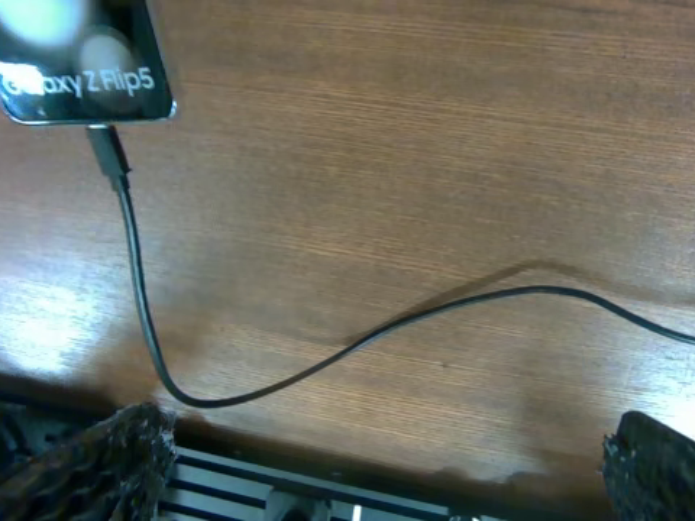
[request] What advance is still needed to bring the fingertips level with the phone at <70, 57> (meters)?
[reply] Approx. 0.092 meters.
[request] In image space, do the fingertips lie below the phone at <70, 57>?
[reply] Yes.
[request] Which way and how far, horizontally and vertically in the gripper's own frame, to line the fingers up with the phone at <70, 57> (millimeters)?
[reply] You'd move 105 millimeters to the left and 68 millimeters up.
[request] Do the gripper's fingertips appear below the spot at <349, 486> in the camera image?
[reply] No.
